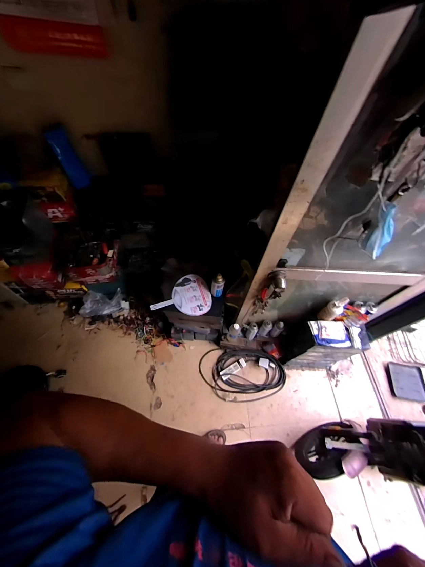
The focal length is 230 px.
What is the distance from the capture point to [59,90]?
3.598ft

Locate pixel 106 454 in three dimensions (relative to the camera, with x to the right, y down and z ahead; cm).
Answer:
(-11.4, 18.3, 24.3)

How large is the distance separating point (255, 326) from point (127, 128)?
133.5cm

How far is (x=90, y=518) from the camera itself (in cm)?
17.9

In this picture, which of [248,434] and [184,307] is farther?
[248,434]

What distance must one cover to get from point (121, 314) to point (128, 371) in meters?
0.402

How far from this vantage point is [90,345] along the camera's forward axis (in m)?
1.614

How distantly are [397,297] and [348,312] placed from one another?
0.359 m

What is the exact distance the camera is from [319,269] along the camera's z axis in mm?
889

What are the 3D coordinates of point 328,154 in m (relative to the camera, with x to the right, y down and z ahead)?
(0.256, -0.285, 0.499)

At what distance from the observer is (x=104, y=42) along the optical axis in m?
0.931

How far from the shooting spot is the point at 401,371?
1763mm

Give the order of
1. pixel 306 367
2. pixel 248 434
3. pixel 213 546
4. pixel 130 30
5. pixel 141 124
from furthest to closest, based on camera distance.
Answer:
pixel 306 367, pixel 248 434, pixel 141 124, pixel 130 30, pixel 213 546

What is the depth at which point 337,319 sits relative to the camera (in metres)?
1.265

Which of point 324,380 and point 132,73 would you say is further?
point 324,380

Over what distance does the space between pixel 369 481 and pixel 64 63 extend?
2.767 m

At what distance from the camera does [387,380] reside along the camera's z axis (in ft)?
5.705

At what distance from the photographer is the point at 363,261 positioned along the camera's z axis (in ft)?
3.202

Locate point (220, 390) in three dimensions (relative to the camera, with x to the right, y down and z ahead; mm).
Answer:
(50, 699, 1486)

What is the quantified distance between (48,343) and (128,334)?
56.1cm

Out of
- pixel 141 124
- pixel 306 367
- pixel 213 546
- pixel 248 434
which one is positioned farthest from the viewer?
pixel 306 367

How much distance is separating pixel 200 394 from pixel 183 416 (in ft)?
0.519

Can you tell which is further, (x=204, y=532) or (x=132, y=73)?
(x=132, y=73)
